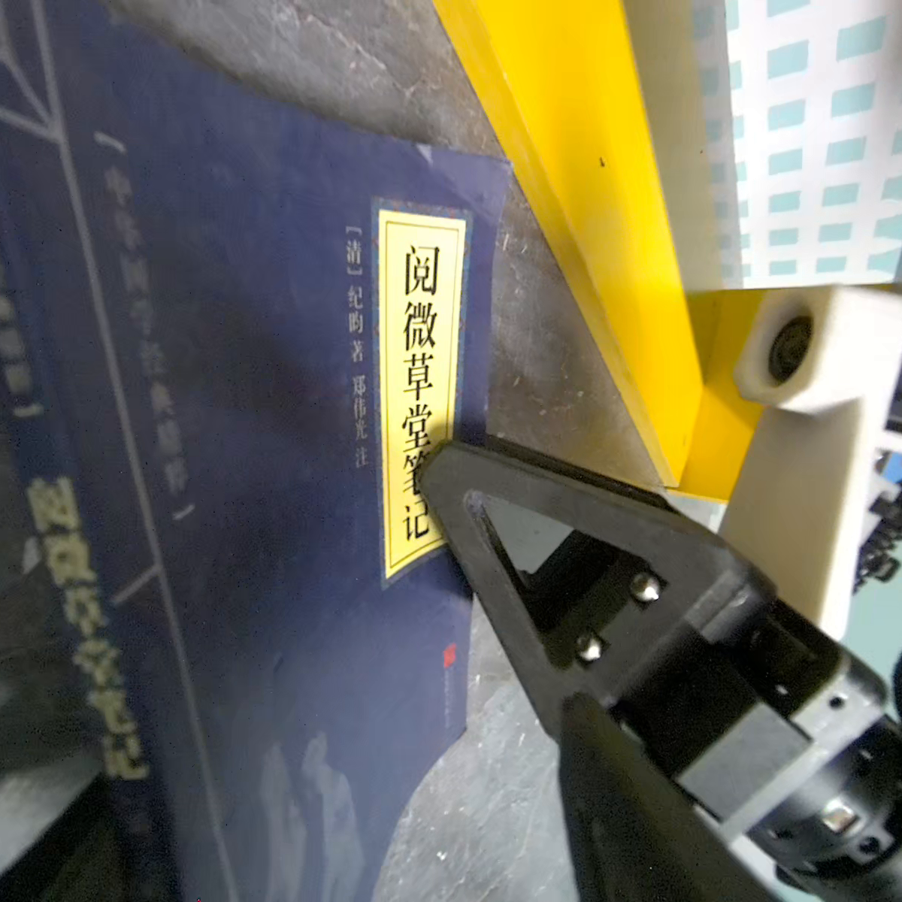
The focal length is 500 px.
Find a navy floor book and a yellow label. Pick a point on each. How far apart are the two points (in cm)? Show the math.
Navy floor book: pixel (226, 261), depth ≈ 9.0 cm
Yellow label: pixel (422, 242), depth ≈ 13.4 cm
Gap in the image plane ≈ 4.3 cm
Depth gap = 13.4 − 9.0 = 4.4 cm
Straight-line distance = √(gap in the image plane² + depth gap²) = √(4.3² + 4.4²) = 6.2 cm
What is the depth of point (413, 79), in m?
0.143
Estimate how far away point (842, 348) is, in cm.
12.9
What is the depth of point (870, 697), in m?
0.104
